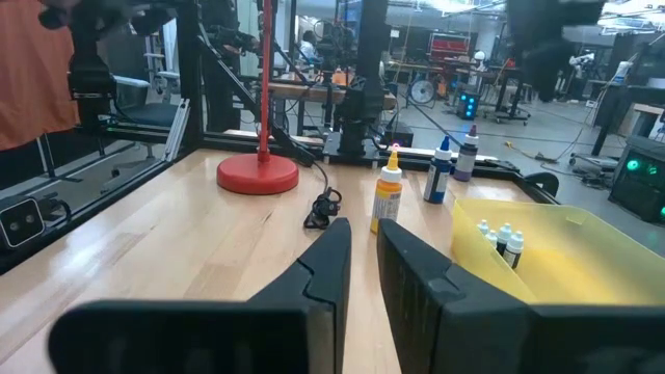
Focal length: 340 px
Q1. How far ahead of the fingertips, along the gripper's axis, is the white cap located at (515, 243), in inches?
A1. Counting only the direction the gripper points, the white cap located at (515, 243) is ahead of the jaw tips by 10.7 inches.

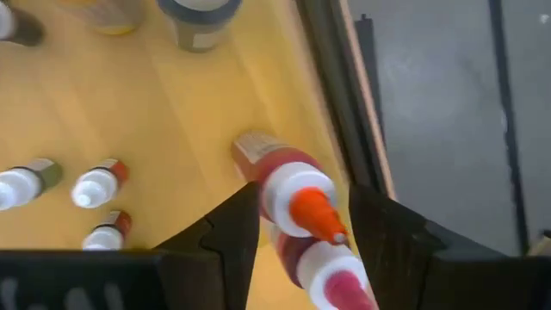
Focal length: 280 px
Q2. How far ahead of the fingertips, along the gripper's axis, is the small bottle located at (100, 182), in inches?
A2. Counting only the direction the gripper points, the small bottle located at (100, 182) is ahead of the jaw tips by 1.2 inches.

